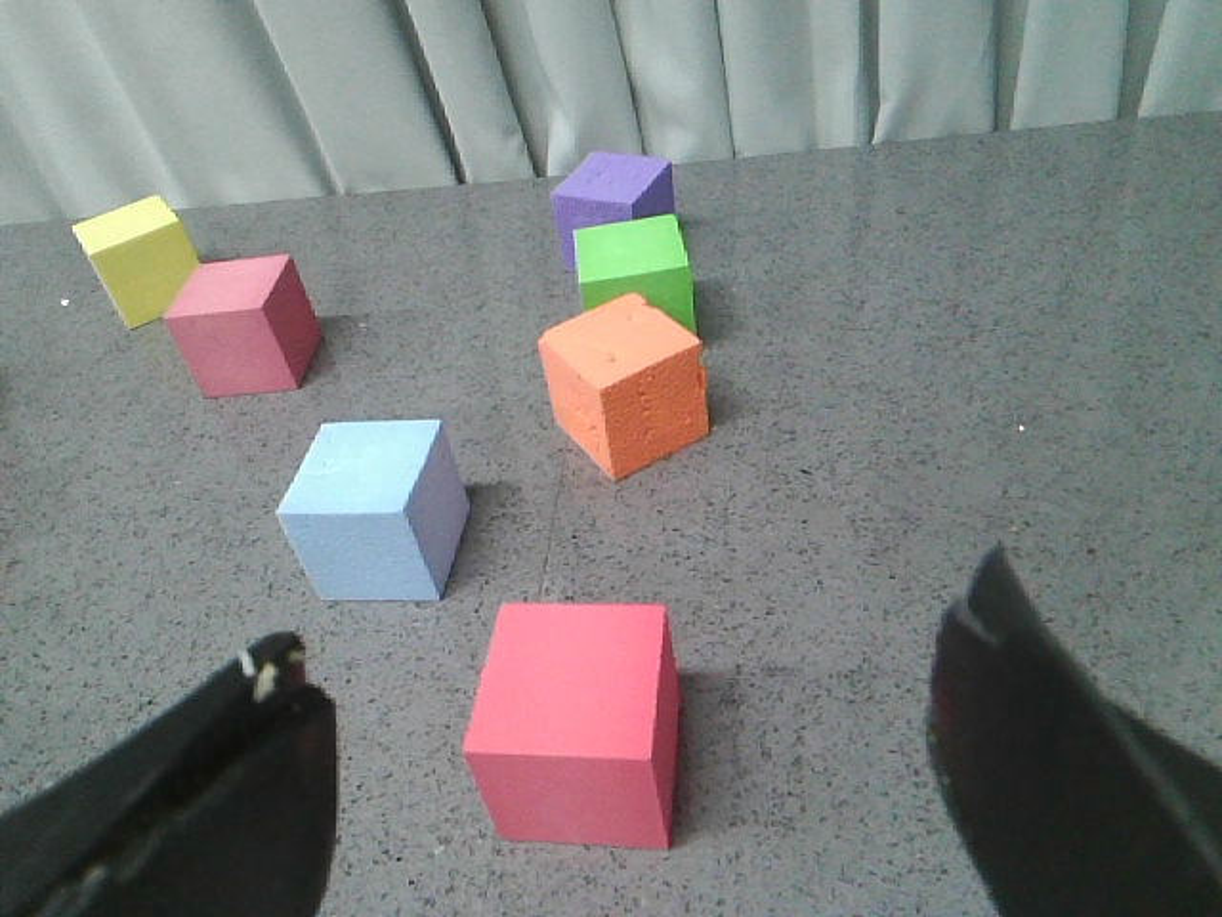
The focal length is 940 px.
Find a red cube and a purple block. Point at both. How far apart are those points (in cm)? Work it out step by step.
Red cube: pixel (569, 749), depth ~ 29.9 cm
Purple block: pixel (613, 186), depth ~ 59.4 cm
Difference in the image plane ~ 25.8 cm
Depth difference = 59.4 - 29.9 = 29.5 cm
Distance = sqrt(difference in the image plane**2 + depth difference**2) = sqrt(25.8**2 + 29.5**2) = 39.2 cm
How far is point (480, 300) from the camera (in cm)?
62.8
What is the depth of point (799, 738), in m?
0.36
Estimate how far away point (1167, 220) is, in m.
0.58
